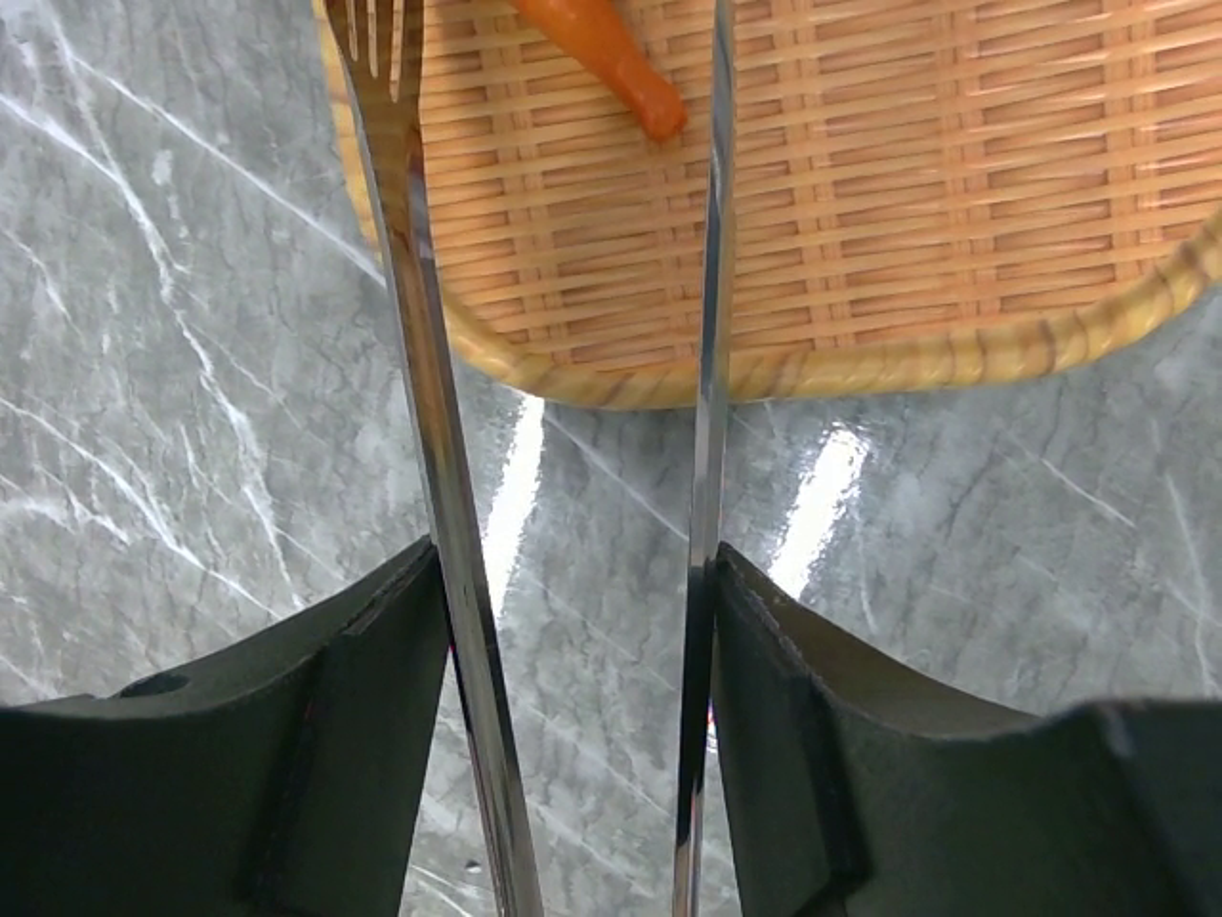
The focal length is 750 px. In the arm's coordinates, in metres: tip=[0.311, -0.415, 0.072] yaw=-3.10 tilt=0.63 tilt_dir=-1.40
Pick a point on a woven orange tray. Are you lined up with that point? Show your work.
Woven orange tray: pixel (978, 190)
Going straight down, the gripper lands at: (607, 475)
Gap right in the picture ≈ 0.082 m
Gap up in the picture ≈ 0.072 m
Picture right, in the arm's axes = (cos(yaw), sin(yaw)) = (cos(-3.10), sin(-3.10)) = (-0.999, -0.042)
Picture up, in the arm's axes = (-sin(yaw), cos(yaw)) = (0.042, -0.999)
Move = gap right × picture right + gap up × picture up = 0.082 × (-0.999, -0.042) + 0.072 × (0.042, -0.999) = (-0.079, -0.075) m
Goal = tip + move = (0.311, -0.415) + (-0.079, -0.075) = (0.232, -0.490) m
Length of the move = √((-0.079)² + (-0.075)²) = 0.109 m
Lined up (within 0.02 m)? 0.109 ≥ 0.02, so no
